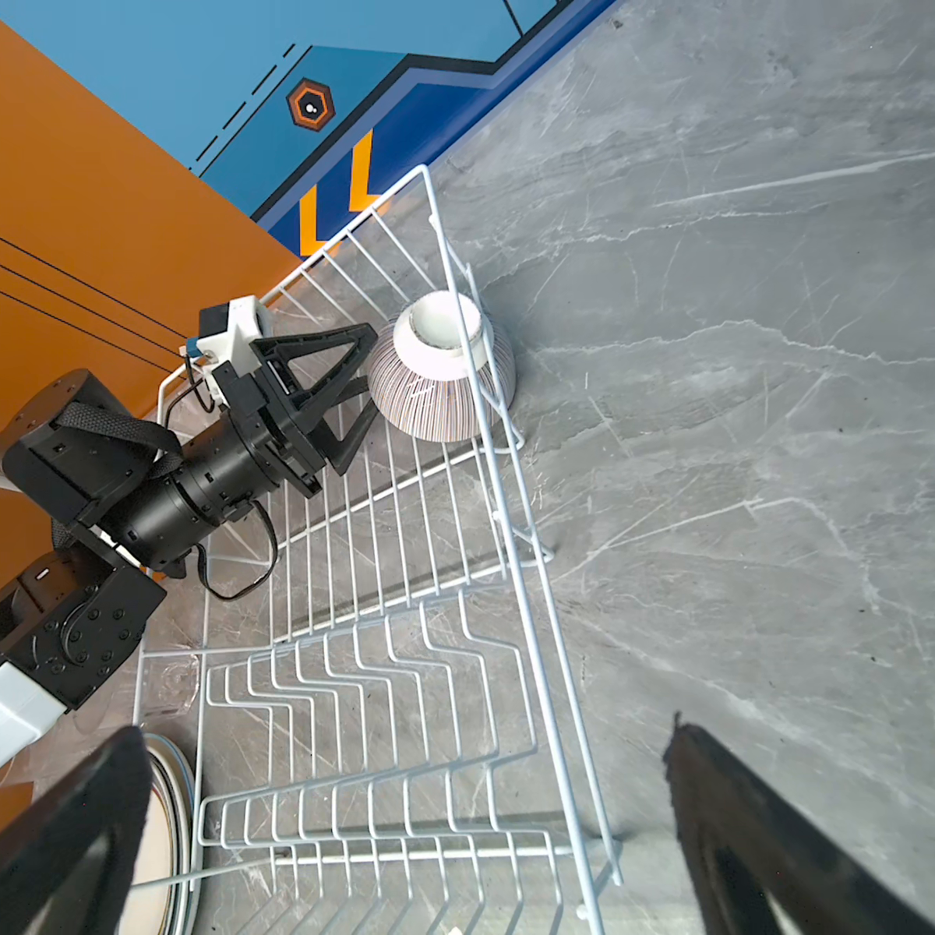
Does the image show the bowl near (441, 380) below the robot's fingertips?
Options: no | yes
no

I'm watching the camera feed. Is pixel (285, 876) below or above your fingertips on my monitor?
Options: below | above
below

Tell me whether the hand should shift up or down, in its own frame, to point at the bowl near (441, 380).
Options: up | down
down

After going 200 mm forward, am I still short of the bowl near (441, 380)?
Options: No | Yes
Yes

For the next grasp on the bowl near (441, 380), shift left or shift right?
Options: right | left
right

